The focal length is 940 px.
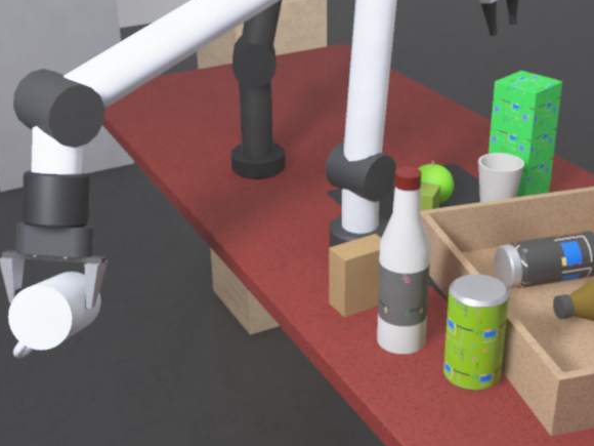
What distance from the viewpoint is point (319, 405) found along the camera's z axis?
246.4 centimetres

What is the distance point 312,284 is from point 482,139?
591 millimetres

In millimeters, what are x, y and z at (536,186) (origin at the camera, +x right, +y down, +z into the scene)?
(376, -58, 1481)

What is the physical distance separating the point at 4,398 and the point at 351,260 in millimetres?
1627

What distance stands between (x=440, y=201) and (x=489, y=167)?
0.09 metres

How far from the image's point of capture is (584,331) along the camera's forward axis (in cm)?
118.4

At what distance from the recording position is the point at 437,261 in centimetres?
127.8

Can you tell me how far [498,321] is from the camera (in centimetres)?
104.5

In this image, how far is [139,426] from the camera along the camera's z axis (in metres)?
2.40

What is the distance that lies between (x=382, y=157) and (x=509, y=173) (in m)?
0.22

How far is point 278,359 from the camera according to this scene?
8.679 ft

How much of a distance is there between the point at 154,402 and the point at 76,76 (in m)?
1.62

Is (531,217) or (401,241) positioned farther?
(531,217)

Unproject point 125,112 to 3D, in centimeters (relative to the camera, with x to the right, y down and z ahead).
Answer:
(-34.6, -22.3, 189.3)

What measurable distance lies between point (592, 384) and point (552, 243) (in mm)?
298

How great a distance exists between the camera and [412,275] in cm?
110.2

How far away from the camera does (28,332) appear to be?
98.0cm

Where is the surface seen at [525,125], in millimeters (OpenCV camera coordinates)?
(345, -147, 1421)

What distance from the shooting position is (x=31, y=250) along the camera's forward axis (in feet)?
3.32
